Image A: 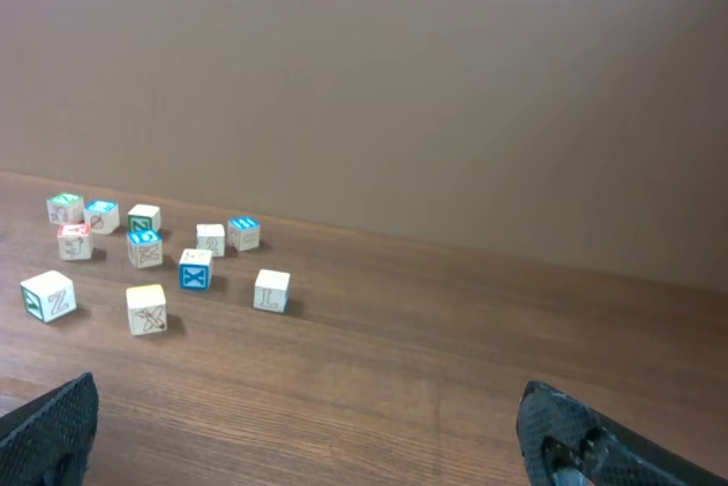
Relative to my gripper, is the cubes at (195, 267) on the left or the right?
left
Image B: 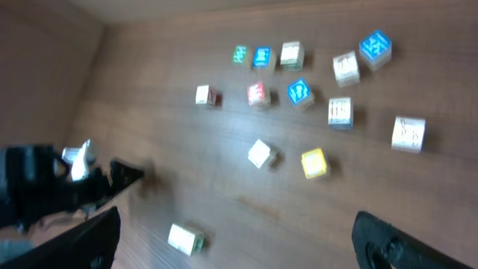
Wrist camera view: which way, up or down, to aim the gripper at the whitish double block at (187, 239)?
down
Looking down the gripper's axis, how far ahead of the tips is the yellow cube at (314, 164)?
approx. 22.3 cm
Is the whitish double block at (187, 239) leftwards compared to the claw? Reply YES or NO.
YES
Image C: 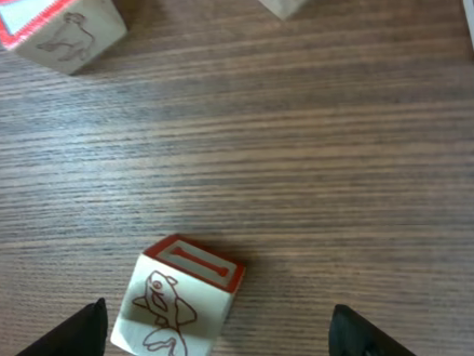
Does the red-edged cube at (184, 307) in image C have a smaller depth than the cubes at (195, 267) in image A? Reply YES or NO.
YES
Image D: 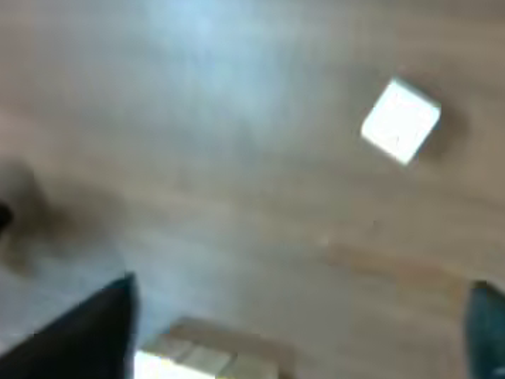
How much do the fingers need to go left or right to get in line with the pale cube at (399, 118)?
right 4.9 cm
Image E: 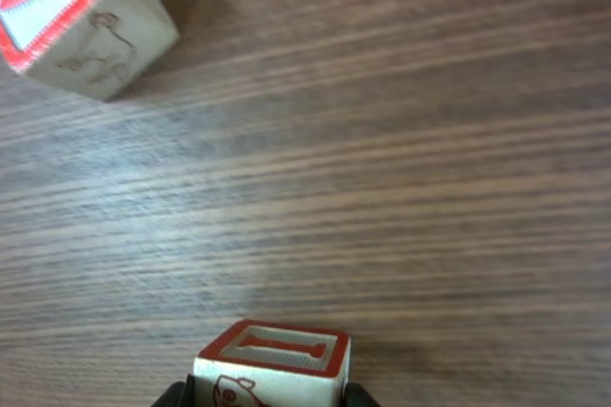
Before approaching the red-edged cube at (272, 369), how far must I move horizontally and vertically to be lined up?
right 0.1 cm, up 1.4 cm
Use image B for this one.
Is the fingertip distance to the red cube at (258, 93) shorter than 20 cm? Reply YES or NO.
NO
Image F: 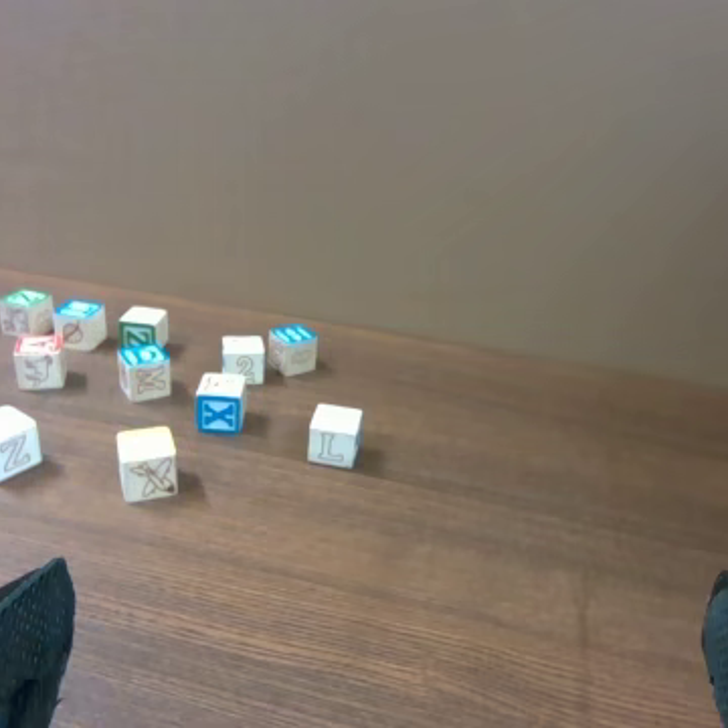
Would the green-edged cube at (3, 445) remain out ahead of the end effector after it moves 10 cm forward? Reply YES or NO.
YES
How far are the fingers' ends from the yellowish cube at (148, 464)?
approx. 30.8 cm
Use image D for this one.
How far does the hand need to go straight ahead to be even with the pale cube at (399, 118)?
approx. 14.2 cm
